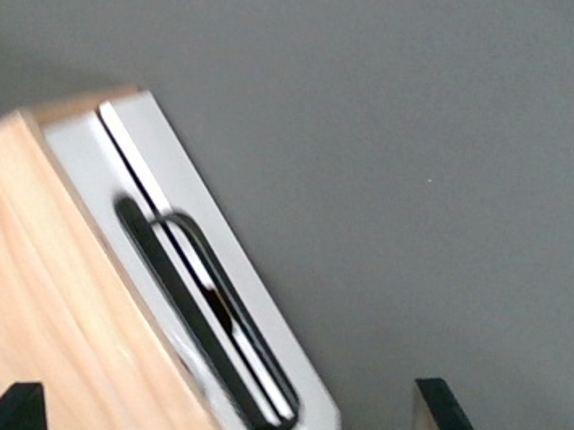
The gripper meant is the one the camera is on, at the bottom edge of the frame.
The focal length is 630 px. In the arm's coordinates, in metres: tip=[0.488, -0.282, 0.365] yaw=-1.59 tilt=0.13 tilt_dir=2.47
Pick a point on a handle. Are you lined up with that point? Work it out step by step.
Handle: at (218, 315)
Going straight down, the gripper lands at: (294, 172)
Gap right in the image ~ -0.046 m
Gap up in the image ~ -0.074 m
Image right, in the arm's axes = (cos(yaw), sin(yaw)) = (cos(-1.59), sin(-1.59)) = (-0.019, -1.000)
Image up, in the arm's axes = (-sin(yaw), cos(yaw)) = (1.000, -0.019)
Move = gap right * image right + gap up * image up = -0.046 * (-0.019, -1.000) + (-0.074) * (1.000, -0.019) = (-0.073, 0.047) m
New position = tip + move = (0.488, -0.282) + (-0.073, 0.047) = (0.415, -0.235) m
Distance to move = sqrt((-0.073)**2 + 0.047**2) = 0.087 m
Lined up (within 0.02 m)? 0.087 >= 0.02, so no
